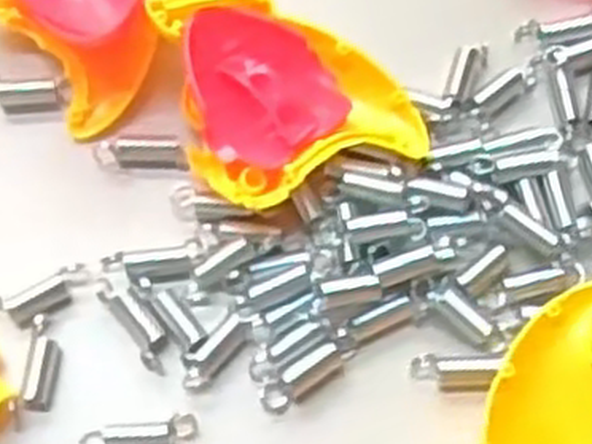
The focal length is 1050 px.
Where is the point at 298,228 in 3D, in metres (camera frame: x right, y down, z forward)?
(0.001, 0.002, 0.277)

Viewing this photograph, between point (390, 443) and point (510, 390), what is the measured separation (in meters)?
0.03

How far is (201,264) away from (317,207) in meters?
0.03

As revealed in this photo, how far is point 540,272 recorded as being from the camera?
0.27m

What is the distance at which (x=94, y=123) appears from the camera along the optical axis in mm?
283

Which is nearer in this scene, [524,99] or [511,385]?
[511,385]

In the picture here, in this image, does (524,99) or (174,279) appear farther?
(524,99)

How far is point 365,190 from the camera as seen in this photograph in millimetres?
271

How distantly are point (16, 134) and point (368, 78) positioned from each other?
0.319 feet

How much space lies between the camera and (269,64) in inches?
10.88

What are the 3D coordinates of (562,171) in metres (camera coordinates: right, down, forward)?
(0.071, -0.014, 0.284)

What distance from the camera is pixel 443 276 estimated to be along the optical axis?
0.27 metres

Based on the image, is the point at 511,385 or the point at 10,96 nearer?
the point at 511,385

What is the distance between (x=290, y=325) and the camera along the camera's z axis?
26.4 cm

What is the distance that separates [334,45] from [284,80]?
0.02m

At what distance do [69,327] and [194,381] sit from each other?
0.04 meters

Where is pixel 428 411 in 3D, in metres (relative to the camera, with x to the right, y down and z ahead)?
(0.033, 0.047, 0.266)

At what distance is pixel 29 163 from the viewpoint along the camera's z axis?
0.28 meters

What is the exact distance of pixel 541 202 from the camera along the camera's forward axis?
28.1cm

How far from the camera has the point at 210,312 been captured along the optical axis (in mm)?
270

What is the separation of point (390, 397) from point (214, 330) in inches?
1.87
